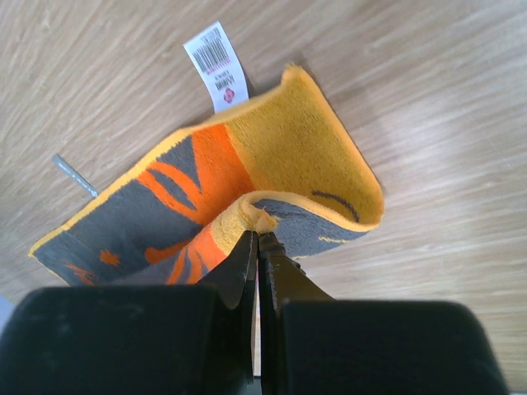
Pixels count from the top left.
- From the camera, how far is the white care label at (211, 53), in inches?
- roughly 7.7 inches
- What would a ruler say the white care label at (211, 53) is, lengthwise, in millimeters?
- roughly 47 millimeters
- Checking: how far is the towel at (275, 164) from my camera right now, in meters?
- roughly 0.221 meters
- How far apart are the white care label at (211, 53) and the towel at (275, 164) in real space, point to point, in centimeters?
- roughly 8.1 centimeters
